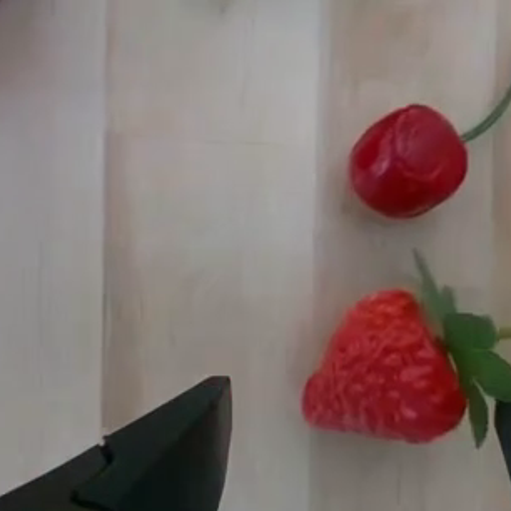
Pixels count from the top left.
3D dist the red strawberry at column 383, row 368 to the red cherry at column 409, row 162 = 1.6 in
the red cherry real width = 0.9 in
